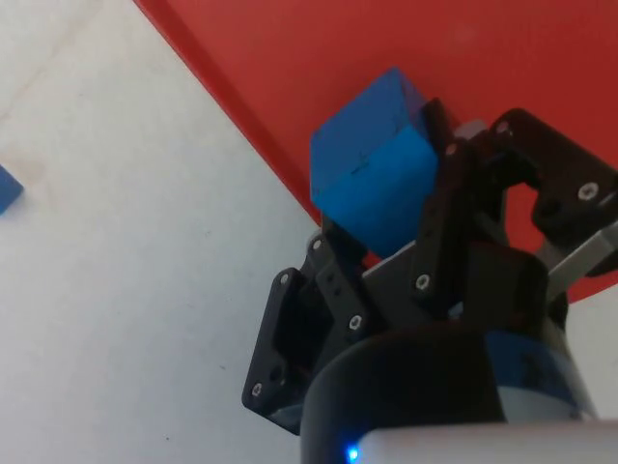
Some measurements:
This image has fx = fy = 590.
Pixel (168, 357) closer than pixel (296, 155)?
nope
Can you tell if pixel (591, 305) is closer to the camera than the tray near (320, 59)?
nope
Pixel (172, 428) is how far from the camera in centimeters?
54.7
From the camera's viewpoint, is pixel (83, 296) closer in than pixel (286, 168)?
nope
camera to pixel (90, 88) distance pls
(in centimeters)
36.0
